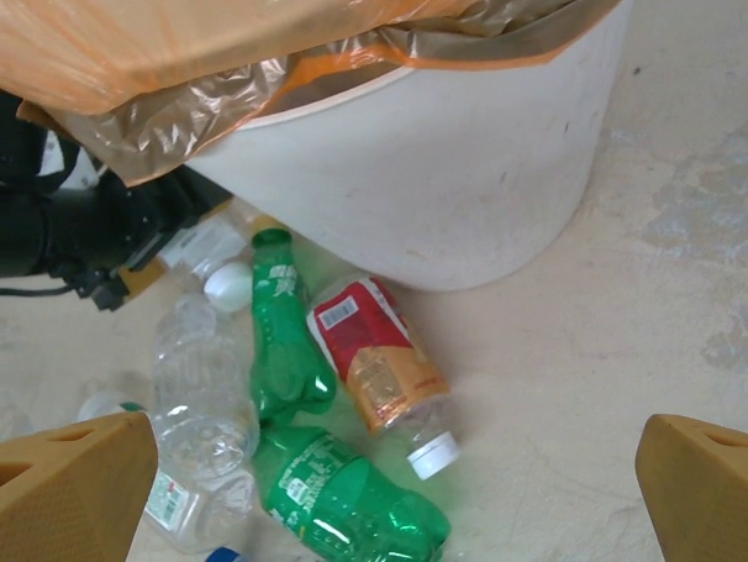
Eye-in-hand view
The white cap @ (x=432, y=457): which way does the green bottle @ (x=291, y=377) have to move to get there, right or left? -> right
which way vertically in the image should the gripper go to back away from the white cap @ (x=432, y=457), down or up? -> up
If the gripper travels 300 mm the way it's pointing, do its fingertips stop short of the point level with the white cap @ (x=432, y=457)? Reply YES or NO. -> NO
